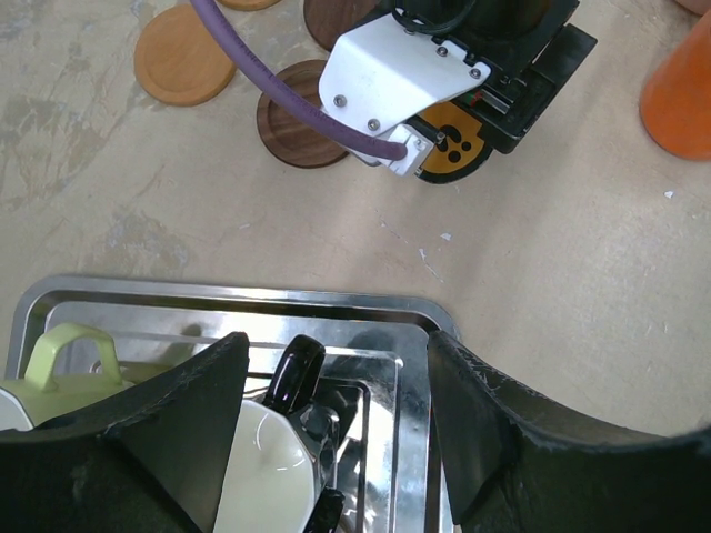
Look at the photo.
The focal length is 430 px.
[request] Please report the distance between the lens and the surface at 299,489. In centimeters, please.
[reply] 20.7
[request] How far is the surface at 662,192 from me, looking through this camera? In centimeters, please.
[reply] 31.4
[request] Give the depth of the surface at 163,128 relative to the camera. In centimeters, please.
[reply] 35.9
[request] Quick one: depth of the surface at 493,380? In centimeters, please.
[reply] 9.9
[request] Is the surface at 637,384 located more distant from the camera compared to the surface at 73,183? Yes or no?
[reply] no
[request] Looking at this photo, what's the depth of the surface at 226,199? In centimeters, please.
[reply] 34.6
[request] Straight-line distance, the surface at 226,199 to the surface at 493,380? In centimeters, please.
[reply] 29.5
